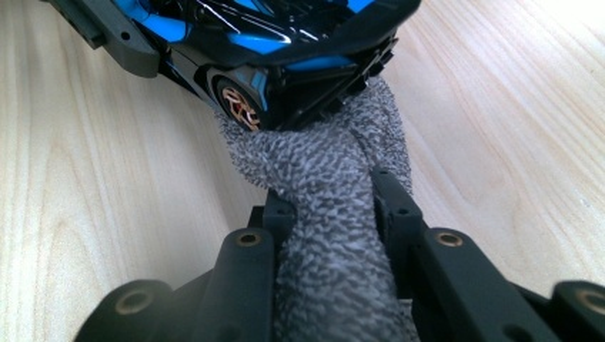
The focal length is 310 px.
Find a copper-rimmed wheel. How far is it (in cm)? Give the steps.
Pixel: (239, 104)
Edges: (218, 84), (260, 127)
Size in the image = sqrt((260 - 218)^2 + (127 - 84)^2) = 60 px
True size ≈ 1.7 cm
Distance from the camera = focal length * true size / size in the image = 310 * 1.7 / 60 = 8.8 cm
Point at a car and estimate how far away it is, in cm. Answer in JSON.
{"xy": [270, 57], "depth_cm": 7.6}
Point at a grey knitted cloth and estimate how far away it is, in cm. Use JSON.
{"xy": [338, 305], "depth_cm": 6.5}
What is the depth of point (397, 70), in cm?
16.9
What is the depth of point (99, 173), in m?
0.137
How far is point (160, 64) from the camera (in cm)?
12.8
